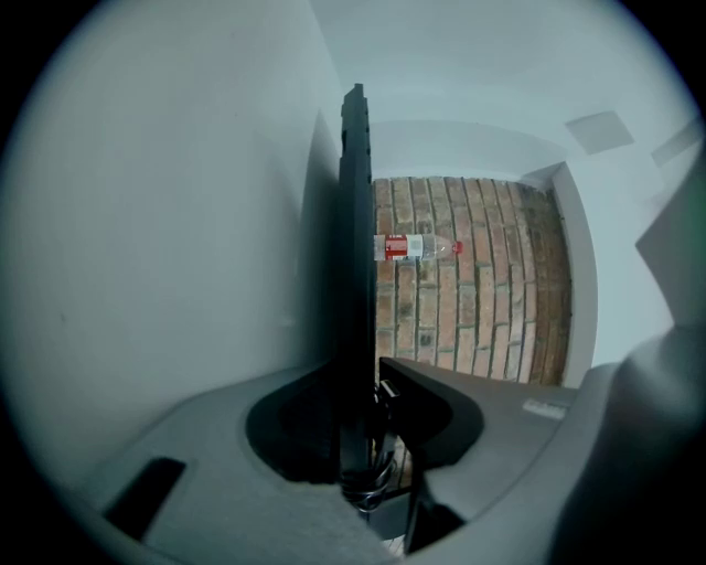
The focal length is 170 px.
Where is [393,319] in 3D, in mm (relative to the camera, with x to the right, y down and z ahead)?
(106, 111, 468)

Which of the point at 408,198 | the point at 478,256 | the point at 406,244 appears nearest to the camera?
the point at 406,244

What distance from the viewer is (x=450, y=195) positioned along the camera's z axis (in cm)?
46.4

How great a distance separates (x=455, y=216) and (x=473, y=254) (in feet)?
0.426

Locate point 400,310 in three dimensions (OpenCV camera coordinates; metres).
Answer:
(0.128, 0.085, 0.466)

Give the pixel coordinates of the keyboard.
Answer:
(356, 276)

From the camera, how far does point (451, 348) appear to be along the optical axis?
0.429 m

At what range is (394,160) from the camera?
17.47 inches

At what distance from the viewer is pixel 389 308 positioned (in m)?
0.473

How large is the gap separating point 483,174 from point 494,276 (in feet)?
1.153

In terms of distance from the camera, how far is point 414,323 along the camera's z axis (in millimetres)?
456

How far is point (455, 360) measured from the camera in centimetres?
42.4

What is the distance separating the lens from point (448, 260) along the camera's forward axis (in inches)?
17.78

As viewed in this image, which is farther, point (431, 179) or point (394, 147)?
point (431, 179)

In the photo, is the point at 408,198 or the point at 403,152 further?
the point at 408,198

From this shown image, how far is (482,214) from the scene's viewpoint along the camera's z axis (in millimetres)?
439

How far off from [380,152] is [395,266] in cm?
34.6

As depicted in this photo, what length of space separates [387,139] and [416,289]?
0.434 metres
